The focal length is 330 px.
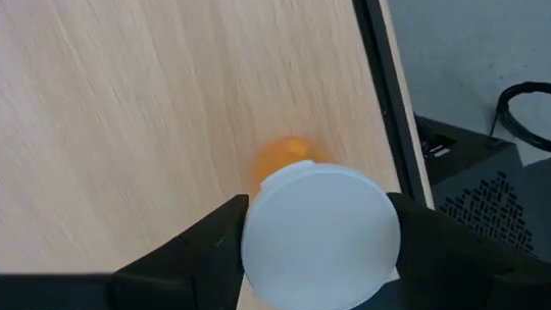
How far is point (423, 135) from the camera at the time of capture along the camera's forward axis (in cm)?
70.1

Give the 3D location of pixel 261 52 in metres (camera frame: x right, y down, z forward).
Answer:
(-0.006, -0.043, 0.140)

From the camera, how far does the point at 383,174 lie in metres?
0.16

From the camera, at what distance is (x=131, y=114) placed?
14.4cm

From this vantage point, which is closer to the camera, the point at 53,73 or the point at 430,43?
the point at 53,73

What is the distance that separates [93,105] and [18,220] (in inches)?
2.61

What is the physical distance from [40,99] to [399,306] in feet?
0.80

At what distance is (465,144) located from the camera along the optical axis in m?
0.58

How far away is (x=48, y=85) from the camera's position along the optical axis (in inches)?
5.48

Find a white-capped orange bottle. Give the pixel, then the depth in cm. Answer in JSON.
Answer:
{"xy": [320, 235], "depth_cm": 8.9}

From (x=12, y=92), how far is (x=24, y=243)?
7.0cm

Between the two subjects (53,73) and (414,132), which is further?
(414,132)

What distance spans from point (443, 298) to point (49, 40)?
16.3 cm

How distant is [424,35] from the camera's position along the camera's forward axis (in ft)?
3.27

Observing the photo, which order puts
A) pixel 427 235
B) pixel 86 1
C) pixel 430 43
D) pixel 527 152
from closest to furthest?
pixel 427 235 → pixel 86 1 → pixel 430 43 → pixel 527 152

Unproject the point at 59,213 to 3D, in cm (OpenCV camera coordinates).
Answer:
(-9.9, 2.7, 15.4)

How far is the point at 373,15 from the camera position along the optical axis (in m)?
0.14

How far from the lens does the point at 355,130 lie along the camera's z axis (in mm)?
150
